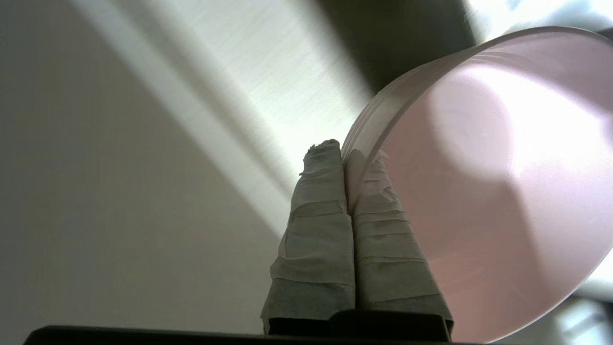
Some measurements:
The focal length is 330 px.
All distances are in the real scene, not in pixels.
Question: What's the spatial distance between the spot at pixel <47, 15> and the spot at pixel <11, 63>?
Answer: 5.1 cm

Question: Is the spot at pixel <11, 63> less than 40 cm from the camera?
Answer: Yes

Question: Tell me the distance from the viewpoint to the spot at pixel <47, 15>.
Answer: 27.7 cm

Question: Which is the more distant of the spot at pixel <28, 144> and the spot at pixel <176, 311>?
Answer: The spot at pixel <176, 311>

Question: Give me the range from the camera to the spot at pixel <50, 258>.
Answer: 27.4 cm

